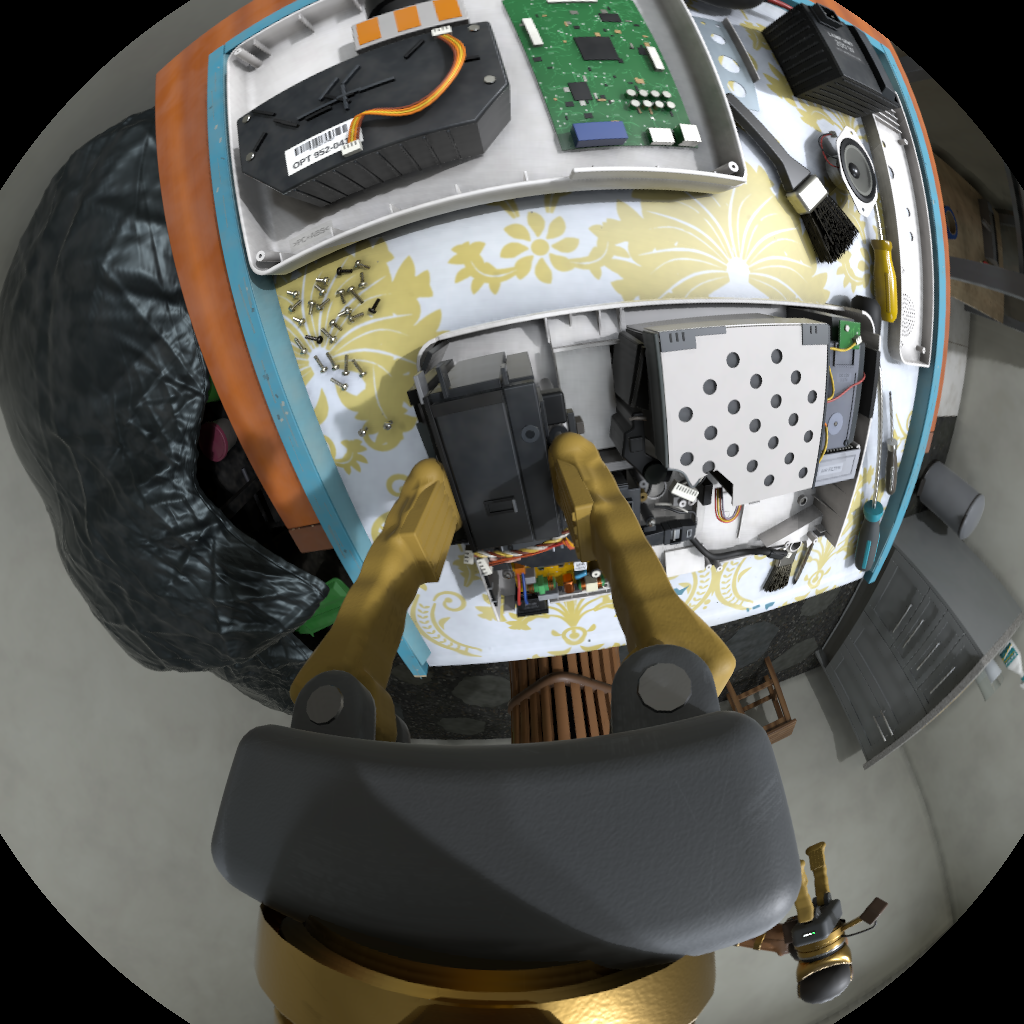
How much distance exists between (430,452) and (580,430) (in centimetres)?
5.9

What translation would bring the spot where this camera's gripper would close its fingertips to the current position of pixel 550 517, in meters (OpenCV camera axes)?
(0.018, 0.014, 0.003)

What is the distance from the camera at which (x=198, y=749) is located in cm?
96.2

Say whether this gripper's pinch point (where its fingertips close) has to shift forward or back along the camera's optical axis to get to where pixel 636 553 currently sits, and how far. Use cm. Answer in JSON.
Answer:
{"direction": "back", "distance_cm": 5.5}

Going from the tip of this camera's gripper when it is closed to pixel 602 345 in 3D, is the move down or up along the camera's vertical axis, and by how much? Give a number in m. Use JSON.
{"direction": "up", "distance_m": 0.082}

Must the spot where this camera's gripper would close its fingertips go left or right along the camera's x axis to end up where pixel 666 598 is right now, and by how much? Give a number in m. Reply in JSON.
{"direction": "right", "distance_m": 0.035}

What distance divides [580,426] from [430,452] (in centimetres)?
5.9

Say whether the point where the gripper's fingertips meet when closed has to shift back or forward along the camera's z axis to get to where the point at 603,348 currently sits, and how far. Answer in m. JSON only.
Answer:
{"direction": "forward", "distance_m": 0.055}

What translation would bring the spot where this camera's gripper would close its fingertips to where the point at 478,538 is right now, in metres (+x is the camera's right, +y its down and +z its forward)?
(-0.010, 0.022, 0.007)

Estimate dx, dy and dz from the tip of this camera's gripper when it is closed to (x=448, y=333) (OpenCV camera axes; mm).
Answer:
(-31, -85, 44)

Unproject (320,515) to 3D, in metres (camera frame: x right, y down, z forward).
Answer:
(-0.151, 0.003, 0.260)

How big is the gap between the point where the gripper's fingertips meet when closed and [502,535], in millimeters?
21

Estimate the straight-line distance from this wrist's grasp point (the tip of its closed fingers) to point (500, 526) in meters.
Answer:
0.017

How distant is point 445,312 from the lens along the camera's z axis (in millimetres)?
199

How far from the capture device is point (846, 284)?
159 millimetres

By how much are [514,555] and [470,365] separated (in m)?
0.083

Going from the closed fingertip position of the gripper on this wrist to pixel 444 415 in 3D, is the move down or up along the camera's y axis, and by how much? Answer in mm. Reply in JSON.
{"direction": "up", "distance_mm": 20}

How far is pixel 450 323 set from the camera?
0.666 ft

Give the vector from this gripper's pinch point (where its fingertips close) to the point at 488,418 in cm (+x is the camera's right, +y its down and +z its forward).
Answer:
(-0.4, -1.9, -2.0)

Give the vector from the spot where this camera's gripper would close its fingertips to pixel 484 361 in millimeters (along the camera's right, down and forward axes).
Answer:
(-9, -54, 13)
